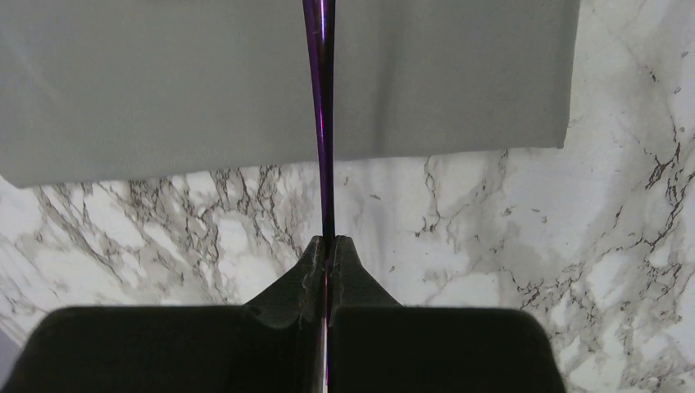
[request] What's the camera depth reading for pixel x=624, y=128?
[reply] 6.5 inches
[request] What's the length of the vector from pixel x=516, y=276 to pixel x=152, y=219?
[reply] 10.2 inches
[request] depth from camera for pixel x=649, y=230
[reply] 7.3 inches
[request] For this image, is pixel x=520, y=277 less than 20 inches away from the camera? Write 1 for yes and 0 for no.
[reply] 1
[request] Using depth, how far is pixel x=520, y=277 from pixel x=624, y=128?
[reply] 4.0 inches
[request] is pixel x=384, y=231 closer than 6 inches to the camera
Write 1 for yes and 0 for no.
[reply] 0
